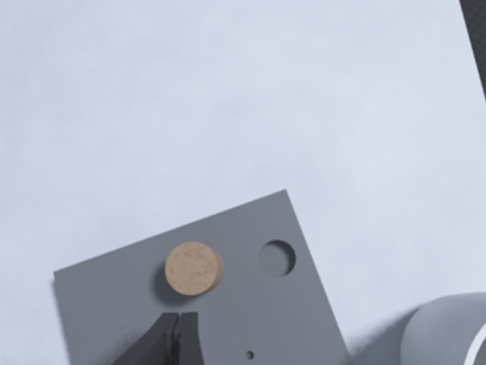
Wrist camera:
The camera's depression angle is 74°.
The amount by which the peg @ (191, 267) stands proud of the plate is 2 cm.
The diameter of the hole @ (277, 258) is 2 cm.
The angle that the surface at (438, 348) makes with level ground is 89°.
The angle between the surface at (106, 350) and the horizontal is 0°.
